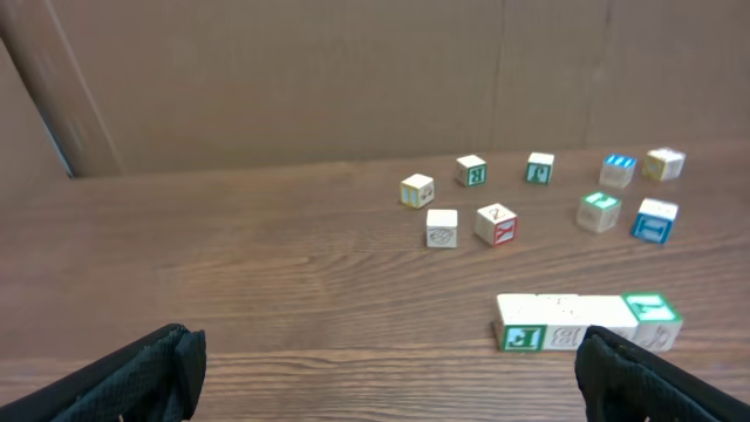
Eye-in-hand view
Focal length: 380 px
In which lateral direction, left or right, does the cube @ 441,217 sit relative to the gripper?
Right.
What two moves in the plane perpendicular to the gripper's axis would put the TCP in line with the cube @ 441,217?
Right: 2.7 inches; down: 4.2 inches.
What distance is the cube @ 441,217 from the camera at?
Roughly 15.6 inches.
